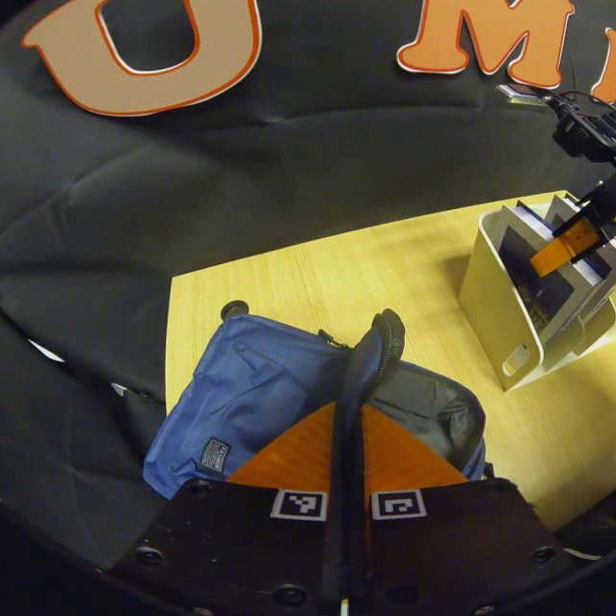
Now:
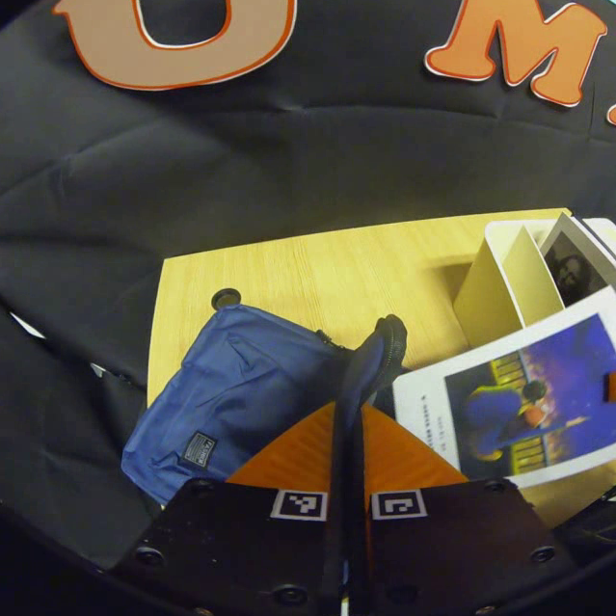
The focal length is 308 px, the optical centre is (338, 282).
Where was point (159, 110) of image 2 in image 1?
[148, 134]
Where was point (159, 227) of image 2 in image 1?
[163, 247]
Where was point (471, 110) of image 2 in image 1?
[453, 103]
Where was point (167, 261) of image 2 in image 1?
[175, 279]
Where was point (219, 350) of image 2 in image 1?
[227, 359]
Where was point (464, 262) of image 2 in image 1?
[464, 254]
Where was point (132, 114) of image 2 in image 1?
[122, 140]
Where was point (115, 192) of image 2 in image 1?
[116, 216]
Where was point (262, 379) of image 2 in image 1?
[269, 383]
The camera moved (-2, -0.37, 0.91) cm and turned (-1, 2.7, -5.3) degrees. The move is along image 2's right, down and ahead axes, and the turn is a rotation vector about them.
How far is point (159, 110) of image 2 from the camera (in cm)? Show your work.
In image 1: (148, 134)
Lens distortion: too large to triangulate
Depth by eye ≈ 30.9 cm
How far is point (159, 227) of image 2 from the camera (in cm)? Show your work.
In image 1: (163, 247)
Lens distortion: too large to triangulate
Depth by eye ≈ 50.9 cm
